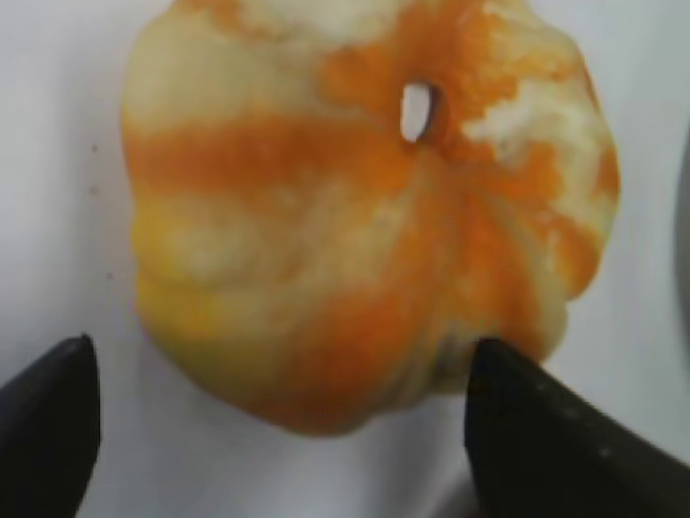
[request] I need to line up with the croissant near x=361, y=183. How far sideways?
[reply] That's 0.012 m right.
